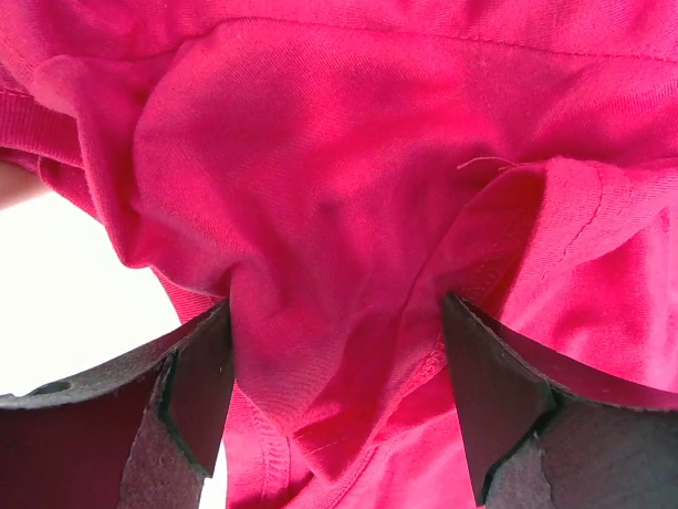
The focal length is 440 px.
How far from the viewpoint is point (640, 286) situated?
14.2cm

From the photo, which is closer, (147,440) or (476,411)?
(147,440)

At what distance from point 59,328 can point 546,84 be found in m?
0.194

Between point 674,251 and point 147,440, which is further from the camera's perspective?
point 674,251

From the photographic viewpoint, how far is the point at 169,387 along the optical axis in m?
0.088

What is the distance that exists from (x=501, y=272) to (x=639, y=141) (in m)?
0.059

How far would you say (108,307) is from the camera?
0.165m

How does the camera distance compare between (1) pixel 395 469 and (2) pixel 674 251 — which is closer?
(2) pixel 674 251

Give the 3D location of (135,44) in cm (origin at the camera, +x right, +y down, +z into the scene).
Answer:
(-5.6, -5.8, 11.9)

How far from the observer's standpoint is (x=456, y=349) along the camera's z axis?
0.426 ft

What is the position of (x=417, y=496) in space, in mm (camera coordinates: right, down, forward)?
(33, 103, 183)

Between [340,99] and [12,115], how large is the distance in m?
0.091

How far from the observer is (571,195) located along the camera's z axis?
115mm

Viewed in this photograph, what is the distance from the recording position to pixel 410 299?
5.42 inches

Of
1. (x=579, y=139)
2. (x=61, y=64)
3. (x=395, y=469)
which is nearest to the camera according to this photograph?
(x=61, y=64)

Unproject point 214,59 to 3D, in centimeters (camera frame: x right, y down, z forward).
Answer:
(-3.3, -5.2, 11.5)

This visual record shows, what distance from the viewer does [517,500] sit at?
8.5 centimetres

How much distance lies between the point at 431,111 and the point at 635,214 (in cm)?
6.7

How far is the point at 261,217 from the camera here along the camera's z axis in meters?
0.127

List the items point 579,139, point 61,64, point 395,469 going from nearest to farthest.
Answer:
point 61,64
point 579,139
point 395,469

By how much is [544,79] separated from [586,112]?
0.016 metres

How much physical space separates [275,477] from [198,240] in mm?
102

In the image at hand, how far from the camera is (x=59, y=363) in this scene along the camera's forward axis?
17.8cm
